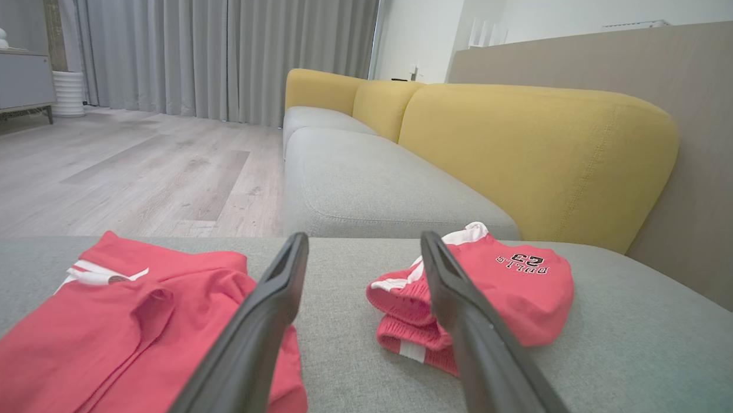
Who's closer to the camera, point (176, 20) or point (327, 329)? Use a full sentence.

Out of point (176, 20) and point (327, 329), closest to the camera is point (327, 329).

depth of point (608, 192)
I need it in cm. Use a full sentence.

The estimated depth of point (608, 192) from the camera is 65.7 centimeters.

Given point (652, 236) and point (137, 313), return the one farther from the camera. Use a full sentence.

Of point (652, 236) and point (137, 313), the one with the larger depth is point (652, 236).

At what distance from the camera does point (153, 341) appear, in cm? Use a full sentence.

As far as I can tell, point (153, 341) is 17.2 centimeters from the camera.

